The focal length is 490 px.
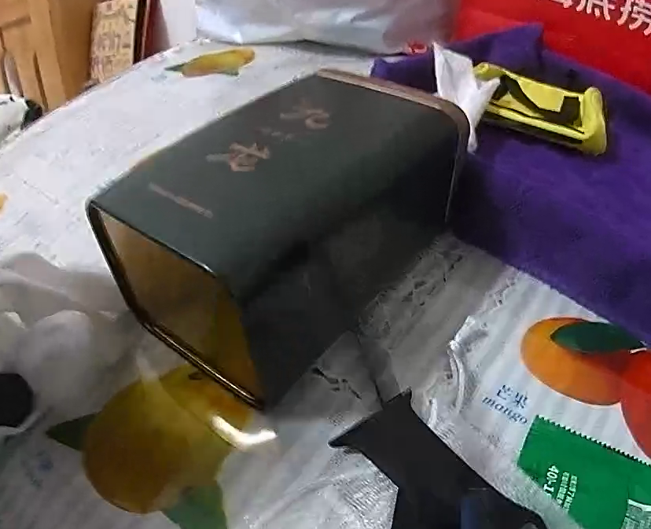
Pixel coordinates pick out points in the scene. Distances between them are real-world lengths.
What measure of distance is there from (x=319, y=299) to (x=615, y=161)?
0.230m

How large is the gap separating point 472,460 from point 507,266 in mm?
93

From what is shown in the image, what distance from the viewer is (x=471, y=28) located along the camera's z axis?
0.376 metres

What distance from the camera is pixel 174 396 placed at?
160mm

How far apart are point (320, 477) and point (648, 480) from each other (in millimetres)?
110

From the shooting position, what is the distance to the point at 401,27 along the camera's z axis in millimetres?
382

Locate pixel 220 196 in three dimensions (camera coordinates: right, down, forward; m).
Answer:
(-0.030, -0.020, 0.134)

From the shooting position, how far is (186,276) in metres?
0.124

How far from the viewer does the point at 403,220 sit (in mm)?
170

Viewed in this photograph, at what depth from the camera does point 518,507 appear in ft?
0.381

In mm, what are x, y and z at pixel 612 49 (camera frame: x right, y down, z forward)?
(204, -183, 304)

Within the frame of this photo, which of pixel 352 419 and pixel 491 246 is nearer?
pixel 352 419

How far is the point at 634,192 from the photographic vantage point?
0.239 m

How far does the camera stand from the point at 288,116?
0.554 feet

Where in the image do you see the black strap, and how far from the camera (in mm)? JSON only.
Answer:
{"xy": [411, 453], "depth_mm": 136}

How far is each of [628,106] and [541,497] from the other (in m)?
0.297

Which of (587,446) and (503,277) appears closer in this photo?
(587,446)

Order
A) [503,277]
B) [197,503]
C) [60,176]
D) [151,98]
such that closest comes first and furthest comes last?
[197,503], [503,277], [60,176], [151,98]
